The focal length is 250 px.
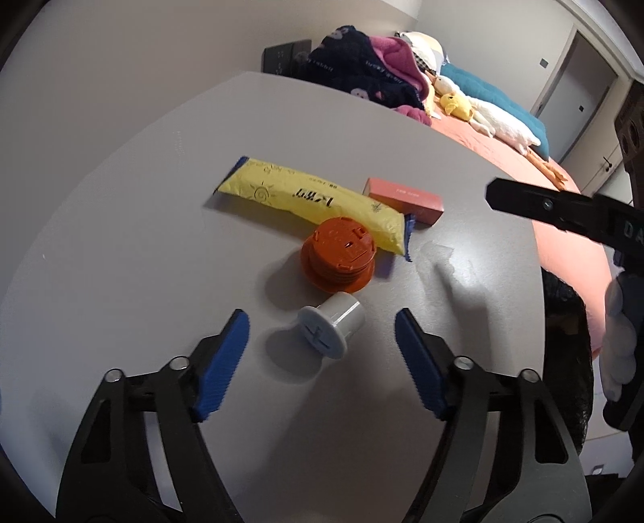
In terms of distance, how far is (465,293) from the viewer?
16.8 cm

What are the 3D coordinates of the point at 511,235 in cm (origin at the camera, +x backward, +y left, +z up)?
(-21.7, -20.9, 2.2)

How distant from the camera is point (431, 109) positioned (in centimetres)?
100.4

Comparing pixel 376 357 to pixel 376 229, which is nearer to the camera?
pixel 376 357

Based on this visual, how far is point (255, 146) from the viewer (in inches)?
8.45

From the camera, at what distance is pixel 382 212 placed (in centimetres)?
16.4

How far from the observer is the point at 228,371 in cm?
8.1

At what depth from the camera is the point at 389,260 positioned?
17.1 cm

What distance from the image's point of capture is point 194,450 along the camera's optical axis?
1.51 inches

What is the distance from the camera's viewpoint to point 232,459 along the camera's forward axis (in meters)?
0.092

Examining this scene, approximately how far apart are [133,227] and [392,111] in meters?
0.350

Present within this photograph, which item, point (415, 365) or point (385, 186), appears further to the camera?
point (385, 186)

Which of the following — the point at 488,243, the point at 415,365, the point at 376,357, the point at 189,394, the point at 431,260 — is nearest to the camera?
the point at 189,394

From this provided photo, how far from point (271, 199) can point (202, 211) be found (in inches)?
2.20

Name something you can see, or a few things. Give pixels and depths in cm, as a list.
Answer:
- small grey plastic cap (332,324): 11.0 cm
- yellow wrapper (305,197): 15.8 cm
- orange ribbed cap (340,254): 13.0 cm
- pink box (405,200): 17.9 cm
- grey table (120,241): 14.2 cm

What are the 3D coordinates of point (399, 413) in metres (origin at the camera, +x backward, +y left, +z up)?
(-0.119, -0.044, -0.092)

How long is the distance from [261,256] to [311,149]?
0.412 ft

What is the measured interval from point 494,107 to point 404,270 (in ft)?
5.353
